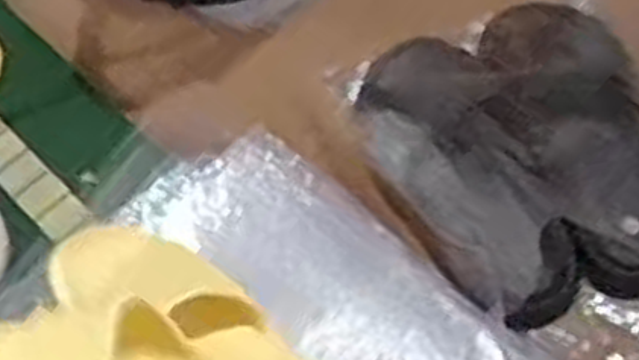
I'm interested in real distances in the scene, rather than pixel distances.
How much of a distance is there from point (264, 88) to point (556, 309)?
12.09 inches

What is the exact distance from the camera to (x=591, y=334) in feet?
2.738

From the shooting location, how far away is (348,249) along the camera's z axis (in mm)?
869

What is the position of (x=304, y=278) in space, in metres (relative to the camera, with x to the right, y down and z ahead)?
(-0.011, 0.073, 0.865)

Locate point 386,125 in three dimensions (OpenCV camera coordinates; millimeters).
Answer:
(49, -40, 851)

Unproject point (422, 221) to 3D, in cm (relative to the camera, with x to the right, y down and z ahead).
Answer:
(7.6, 3.0, 85.7)

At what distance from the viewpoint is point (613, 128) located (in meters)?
0.843

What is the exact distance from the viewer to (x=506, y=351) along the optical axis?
0.828 meters

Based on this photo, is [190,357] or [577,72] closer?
[190,357]

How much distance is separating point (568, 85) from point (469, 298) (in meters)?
0.177

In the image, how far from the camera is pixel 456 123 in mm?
830

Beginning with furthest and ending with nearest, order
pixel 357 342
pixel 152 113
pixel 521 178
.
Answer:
pixel 152 113 → pixel 357 342 → pixel 521 178

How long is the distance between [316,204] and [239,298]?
10.8cm

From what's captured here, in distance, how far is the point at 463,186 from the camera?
79.2 centimetres

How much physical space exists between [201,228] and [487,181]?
237mm

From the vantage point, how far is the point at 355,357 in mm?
840

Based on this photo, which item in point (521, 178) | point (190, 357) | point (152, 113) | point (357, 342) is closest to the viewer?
point (190, 357)

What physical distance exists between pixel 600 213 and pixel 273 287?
0.246 m

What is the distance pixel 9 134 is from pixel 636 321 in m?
0.525

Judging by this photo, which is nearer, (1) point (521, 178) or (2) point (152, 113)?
(1) point (521, 178)

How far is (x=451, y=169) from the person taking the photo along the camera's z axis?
0.802 metres

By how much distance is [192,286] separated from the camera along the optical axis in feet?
2.633

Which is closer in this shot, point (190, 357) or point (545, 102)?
point (190, 357)
